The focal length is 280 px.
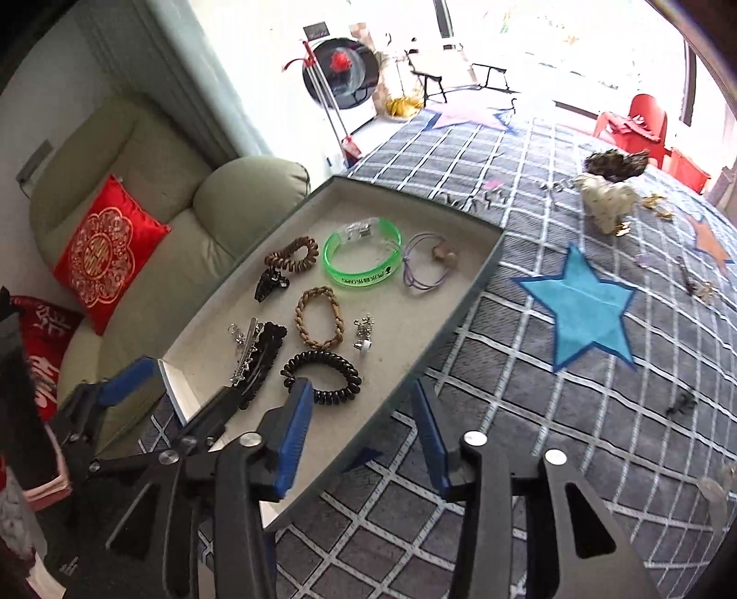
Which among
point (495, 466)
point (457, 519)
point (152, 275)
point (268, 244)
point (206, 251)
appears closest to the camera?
point (495, 466)

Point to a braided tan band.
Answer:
[318, 323]

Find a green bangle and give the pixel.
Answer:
(361,256)

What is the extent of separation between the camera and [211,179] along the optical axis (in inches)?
26.66

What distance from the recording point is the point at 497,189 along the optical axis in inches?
10.98

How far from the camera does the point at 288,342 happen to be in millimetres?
245

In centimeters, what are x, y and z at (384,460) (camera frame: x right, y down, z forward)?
(1.6, 10.0, 17.7)

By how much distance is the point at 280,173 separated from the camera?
1.729ft

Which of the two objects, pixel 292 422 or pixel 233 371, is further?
pixel 233 371

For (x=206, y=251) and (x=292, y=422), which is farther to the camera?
(x=206, y=251)

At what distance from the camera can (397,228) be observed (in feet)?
0.90

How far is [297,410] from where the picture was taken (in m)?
0.10

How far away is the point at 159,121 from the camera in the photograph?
0.65 m

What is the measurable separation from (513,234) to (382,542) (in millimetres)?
284

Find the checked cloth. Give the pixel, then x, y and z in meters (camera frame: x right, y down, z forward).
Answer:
(552,414), at (0.135, 0.070, 0.158)

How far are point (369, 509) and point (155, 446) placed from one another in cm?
24.3

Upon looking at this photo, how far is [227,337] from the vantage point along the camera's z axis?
26.7cm

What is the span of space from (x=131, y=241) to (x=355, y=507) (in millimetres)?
889

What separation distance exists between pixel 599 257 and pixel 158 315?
0.74 m

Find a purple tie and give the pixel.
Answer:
(425,264)

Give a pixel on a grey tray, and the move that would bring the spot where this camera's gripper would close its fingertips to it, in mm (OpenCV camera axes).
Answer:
[466, 304], offset (77, -44, 70)

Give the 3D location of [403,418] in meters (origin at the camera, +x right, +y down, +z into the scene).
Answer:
(0.030, 0.073, 0.189)

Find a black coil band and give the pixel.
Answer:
(323, 376)
